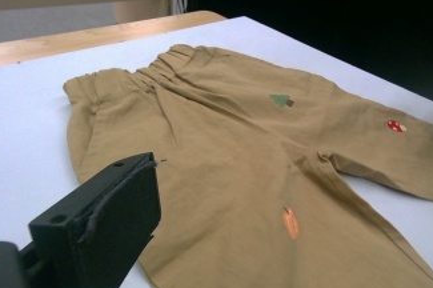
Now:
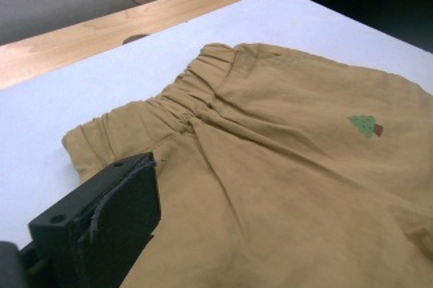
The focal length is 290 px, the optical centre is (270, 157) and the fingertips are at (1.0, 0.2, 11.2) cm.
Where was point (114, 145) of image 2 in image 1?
[98, 90]
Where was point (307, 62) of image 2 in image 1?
[249, 61]
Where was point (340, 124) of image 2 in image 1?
[261, 96]
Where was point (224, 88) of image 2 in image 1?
[182, 70]
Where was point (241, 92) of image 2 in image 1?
[194, 73]
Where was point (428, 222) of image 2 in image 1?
[306, 151]
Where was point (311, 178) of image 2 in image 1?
[232, 124]
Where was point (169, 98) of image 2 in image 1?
[141, 72]
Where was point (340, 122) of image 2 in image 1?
[262, 95]
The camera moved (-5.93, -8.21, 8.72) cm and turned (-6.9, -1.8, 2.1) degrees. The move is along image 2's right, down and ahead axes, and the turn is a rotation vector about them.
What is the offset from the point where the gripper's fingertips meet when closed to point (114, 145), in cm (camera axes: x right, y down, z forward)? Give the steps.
In image 1: (98, 90)
Lens distortion: small
Corrected for the turn = (98, 90) rotated by (6.9, 1.8, -2.1) degrees = (101, 60)
Parallax in y = 60 - 145 = -85 px
Pixels from centre = 60 - 157 = -97 px
Depth = (focal length * move down - pixels from centre * move ahead) / parallax = (290 * (-8.21) - (-97) * 8.72) / (-85) = (-2380.9 - (-845.84)) / (-85) = -1535.06 / (-85) = 18.1 cm
Right of the camera = (x - centre x) * depth / focal length = (114 - 270) * 18.1 / 290 = -9.7 cm
Down from the camera = (y - centre y) * depth / focal length = (145 - 157) * 18.1 / 290 = -0.7 cm
From the fingertips = (right, down, depth) - fingertips = (-9.7, -0.7, 18.1) - (1.0, 0.2, 11.2) = (-10.7, -0.9, 6.9) cm
Is that point where the fingertips would close? no
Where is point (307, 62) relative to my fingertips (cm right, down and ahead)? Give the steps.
In image 1: (249, 61)
Lens distortion: small
Corrected for the turn = (249, 61) rotated by (6.9, 1.8, -2.1) degrees = (253, 21)
Parallax in x = 253 - 307 = -54 px
Pixels from centre = 253 - 270 = -17 px
Depth = (focal length * move right - pixels from centre * move ahead) / parallax = (290 * (-5.93) - (-17) * 8.72) / (-54) = (-1719.7 - (-148.24)) / (-54) = -1571.46 / (-54) = 29.1 cm
Right of the camera = (x - centre x) * depth / focal length = (307 - 270) * 29.1 / 290 = 3.7 cm
Down from the camera = (y - centre y) * depth / focal length = (62 - 157) * 29.1 / 290 = -9.5 cm
From the fingertips = (right, down, depth) - fingertips = (3.7, -9.5, 29.1) - (1.0, 0.2, 11.2) = (2.7, -9.7, 17.9) cm
Is that point where the fingertips would close? no
